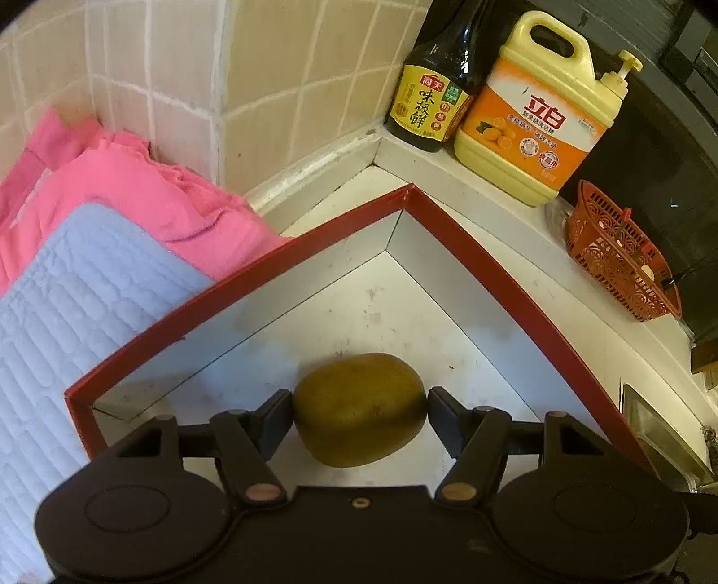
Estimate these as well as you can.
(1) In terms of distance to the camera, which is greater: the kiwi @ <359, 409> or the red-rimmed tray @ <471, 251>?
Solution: I think the red-rimmed tray.
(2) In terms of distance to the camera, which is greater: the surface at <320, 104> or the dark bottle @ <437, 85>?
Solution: I think the dark bottle @ <437, 85>.
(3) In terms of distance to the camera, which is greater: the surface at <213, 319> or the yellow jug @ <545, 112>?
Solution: I think the yellow jug @ <545, 112>.
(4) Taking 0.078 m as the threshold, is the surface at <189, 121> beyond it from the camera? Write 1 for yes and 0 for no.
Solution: 1
